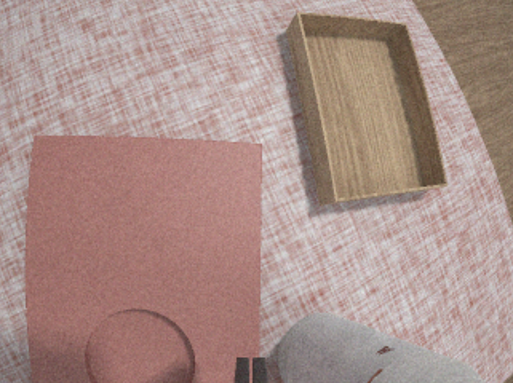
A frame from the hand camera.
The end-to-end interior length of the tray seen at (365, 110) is 10 cm.
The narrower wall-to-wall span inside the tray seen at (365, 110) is 7 cm.
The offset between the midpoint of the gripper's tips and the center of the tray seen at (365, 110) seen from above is 15 cm.
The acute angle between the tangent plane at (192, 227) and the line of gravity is 90 deg.
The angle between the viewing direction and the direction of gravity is 16 deg.
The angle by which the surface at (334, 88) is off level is 0 deg.
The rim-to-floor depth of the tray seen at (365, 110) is 2 cm.
